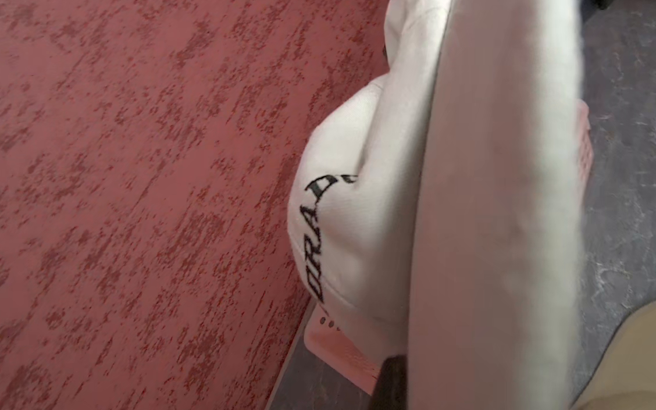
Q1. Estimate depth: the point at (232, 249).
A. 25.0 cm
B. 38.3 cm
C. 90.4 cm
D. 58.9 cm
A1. D

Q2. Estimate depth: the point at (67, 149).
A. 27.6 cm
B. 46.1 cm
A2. B

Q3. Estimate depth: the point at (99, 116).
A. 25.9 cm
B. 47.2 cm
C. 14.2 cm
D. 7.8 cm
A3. B

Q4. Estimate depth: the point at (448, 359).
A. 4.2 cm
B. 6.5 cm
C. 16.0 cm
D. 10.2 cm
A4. B

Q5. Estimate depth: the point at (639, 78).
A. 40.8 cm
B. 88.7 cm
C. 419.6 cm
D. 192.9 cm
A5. A

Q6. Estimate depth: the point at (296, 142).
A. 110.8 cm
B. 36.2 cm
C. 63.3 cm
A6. C

